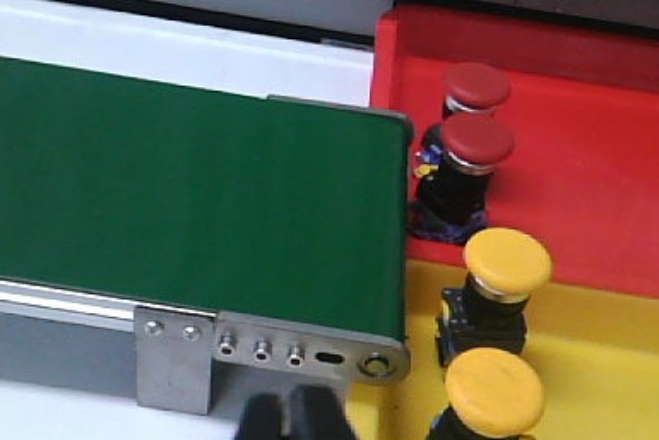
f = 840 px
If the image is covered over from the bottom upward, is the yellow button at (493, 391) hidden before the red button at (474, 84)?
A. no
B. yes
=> B
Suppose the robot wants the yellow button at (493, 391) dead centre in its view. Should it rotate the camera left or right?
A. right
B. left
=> A
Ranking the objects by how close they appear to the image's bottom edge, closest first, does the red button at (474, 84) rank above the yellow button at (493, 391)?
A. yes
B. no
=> B
